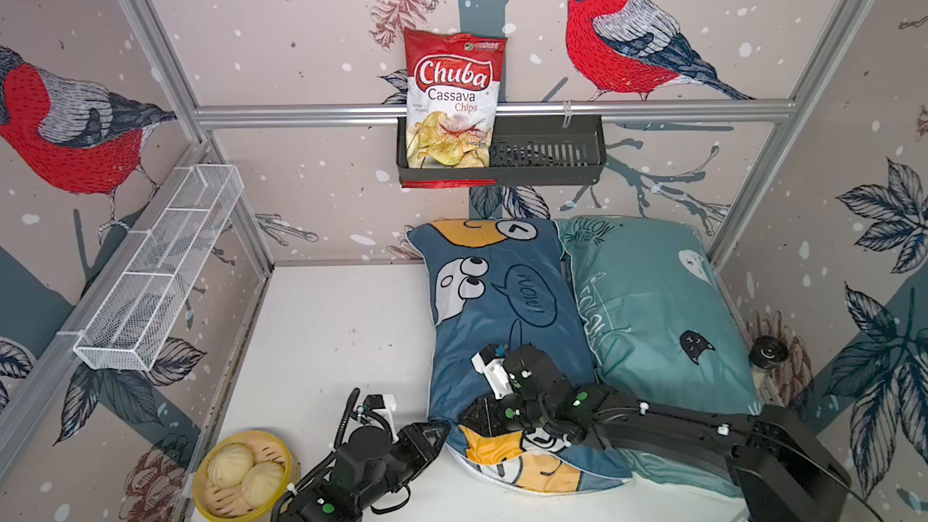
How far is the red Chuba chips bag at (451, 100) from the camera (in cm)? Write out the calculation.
Edge pixels: (447, 168), (455, 32)
Physical size ≈ 23.8 cm
Size in the image = √((455 - 447)² + (168 - 32)²) = 136 px
Focal length ≈ 470 px
Distance from the camera = focal length × physical size / size in the image = 470 × 23.8 / 136 = 82.2 cm
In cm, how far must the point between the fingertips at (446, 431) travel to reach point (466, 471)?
8.7
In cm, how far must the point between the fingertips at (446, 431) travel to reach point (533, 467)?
18.3
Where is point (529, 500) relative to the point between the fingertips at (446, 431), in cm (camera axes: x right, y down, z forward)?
14.7, 13.5, 4.0
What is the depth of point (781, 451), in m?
0.504
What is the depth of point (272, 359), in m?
1.056
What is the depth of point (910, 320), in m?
0.710
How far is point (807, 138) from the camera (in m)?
0.953
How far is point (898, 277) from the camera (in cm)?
72.6
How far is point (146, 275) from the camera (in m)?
0.771
